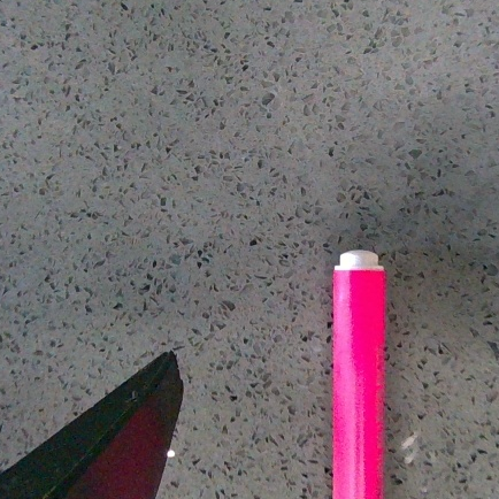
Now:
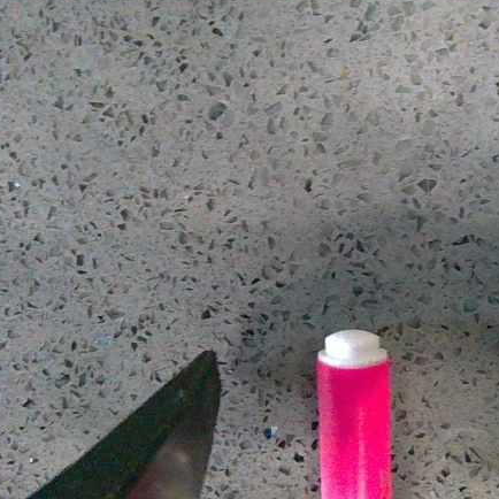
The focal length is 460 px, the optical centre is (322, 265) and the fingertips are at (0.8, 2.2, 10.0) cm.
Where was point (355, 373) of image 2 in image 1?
[360, 276]
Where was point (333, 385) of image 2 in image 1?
[343, 285]
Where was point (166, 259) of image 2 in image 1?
[226, 202]
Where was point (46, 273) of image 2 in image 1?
[137, 210]
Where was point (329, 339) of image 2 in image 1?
[342, 256]
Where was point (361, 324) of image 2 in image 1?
[366, 251]
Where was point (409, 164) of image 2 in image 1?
[402, 139]
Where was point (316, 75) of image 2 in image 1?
[339, 75]
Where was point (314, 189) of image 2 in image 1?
[335, 154]
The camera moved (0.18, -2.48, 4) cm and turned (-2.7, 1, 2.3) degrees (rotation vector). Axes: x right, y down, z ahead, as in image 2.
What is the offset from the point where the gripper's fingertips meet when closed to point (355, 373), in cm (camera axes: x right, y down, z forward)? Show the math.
Match in image 1: (360, 276)
Lens distortion: small
With the camera's turn undone = (360, 276) rotated by (2.7, -1, -2.3) degrees = (352, 253)
Disparity in y = 253 - 373 = -120 px
Pixels from centre = 253 - 265 = -12 px
Depth = (focal length · move down - pixels from centre · move ahead) / disparity = (460 · (-2.48) - (-12) · 4) / (-120) = (-1140.8 - (-48)) / (-120) = -1092.8 / (-120) = 9.1 cm
Right of the camera = (x - centre x) · depth / focal length = (355 - 322) · 9.1 / 460 = 0.7 cm
Down from the camera = (y - centre y) · depth / focal length = (373 - 265) · 9.1 / 460 = 2.1 cm
From the fingertips = (right, down, depth) - fingertips = (0.7, 2.1, 9.1) - (0.8, 2.2, 10.0) = (-0.1, -0.1, -0.9) cm
Between the fingers? yes
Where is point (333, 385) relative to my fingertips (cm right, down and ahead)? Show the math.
Match in image 1: (343, 285)
Lens distortion: small
With the camera's turn undone = (343, 285) rotated by (2.7, -1, -2.3) degrees = (335, 263)
Disparity in y = 263 - 385 = -122 px
Pixels from centre = 263 - 265 = -2 px
Depth = (focal length · move down - pixels from centre · move ahead) / disparity = (460 · (-2.48) - (-2) · 4) / (-122) = (-1140.8 - (-8)) / (-122) = -1132.8 / (-122) = 9.3 cm
Right of the camera = (x - centre x) · depth / focal length = (333 - 322) · 9.3 / 460 = 0.2 cm
Down from the camera = (y - centre y) · depth / focal length = (385 - 265) · 9.3 / 460 = 2.4 cm
From the fingertips = (right, down, depth) - fingertips = (0.2, 2.4, 9.3) - (0.8, 2.2, 10.0) = (-0.6, 0.2, -0.7) cm
Between the fingers? yes
